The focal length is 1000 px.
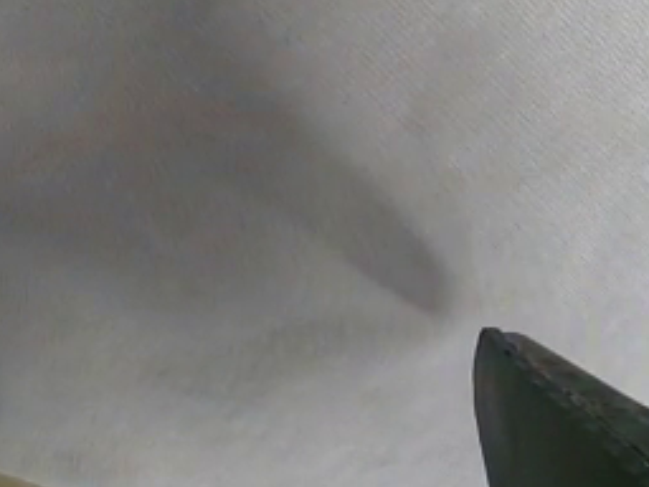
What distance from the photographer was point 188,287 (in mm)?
150

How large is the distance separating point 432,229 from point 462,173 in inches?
0.40

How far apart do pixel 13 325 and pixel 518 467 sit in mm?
75

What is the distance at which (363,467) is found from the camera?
0.178m

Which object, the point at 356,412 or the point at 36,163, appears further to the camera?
the point at 356,412

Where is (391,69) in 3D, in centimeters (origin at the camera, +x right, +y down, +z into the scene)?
(0.9, -2.4, 13.8)

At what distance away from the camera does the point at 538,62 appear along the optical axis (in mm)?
143

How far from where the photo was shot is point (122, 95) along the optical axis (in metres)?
0.131

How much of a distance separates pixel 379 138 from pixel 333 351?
0.126 feet

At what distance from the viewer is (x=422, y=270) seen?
6.21 inches

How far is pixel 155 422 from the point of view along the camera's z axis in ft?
0.533

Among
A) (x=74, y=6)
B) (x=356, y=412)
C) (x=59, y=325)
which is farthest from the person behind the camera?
(x=356, y=412)

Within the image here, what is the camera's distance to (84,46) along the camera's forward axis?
127mm

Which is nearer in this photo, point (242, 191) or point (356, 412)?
point (242, 191)

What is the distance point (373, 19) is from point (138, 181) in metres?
0.039

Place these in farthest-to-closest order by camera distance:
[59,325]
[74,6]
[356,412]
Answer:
[356,412] > [59,325] > [74,6]

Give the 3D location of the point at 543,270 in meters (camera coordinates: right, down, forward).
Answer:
(0.035, 0.004, 0.163)

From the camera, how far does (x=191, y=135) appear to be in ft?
0.448

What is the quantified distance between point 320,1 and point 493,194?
42mm

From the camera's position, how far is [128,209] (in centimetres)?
14.0

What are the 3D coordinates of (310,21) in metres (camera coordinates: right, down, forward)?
(-0.002, -0.029, 0.132)

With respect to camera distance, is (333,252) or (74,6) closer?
(74,6)

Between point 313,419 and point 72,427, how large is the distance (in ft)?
0.133
